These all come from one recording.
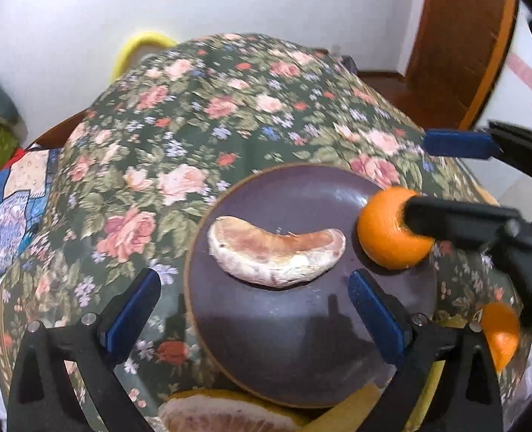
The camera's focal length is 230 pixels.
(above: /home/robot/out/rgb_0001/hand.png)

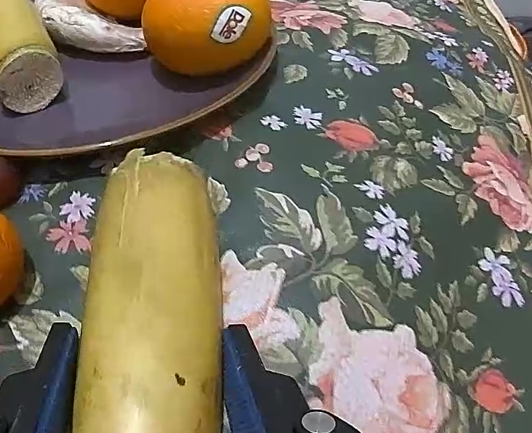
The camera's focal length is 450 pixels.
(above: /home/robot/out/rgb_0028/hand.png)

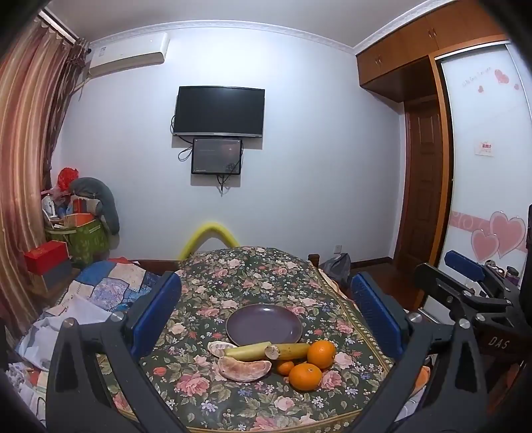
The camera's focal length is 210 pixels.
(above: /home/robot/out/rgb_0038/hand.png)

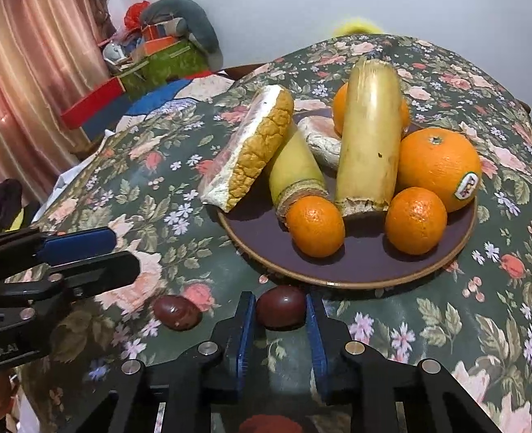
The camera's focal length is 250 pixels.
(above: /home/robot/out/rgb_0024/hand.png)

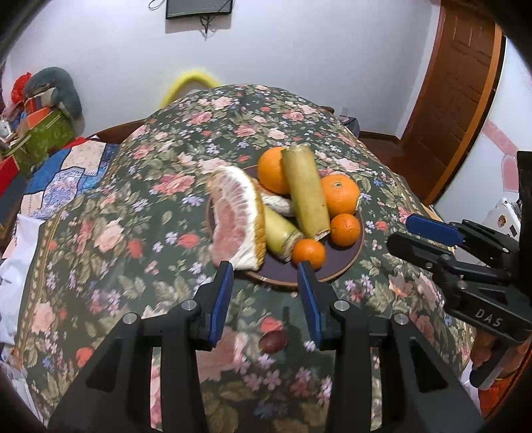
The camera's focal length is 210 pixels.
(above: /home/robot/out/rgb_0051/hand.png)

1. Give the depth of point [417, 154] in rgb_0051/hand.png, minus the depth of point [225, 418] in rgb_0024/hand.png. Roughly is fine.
1.58 m
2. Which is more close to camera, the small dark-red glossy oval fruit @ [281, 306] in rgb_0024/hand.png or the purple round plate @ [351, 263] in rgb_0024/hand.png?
the small dark-red glossy oval fruit
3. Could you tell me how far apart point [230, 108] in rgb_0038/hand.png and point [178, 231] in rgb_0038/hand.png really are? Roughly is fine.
1.11 m
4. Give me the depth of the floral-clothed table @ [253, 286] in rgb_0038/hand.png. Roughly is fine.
0.70 m
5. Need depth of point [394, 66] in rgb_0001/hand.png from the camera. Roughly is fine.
1.60 m
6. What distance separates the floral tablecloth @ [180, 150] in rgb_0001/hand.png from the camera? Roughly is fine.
0.25 m
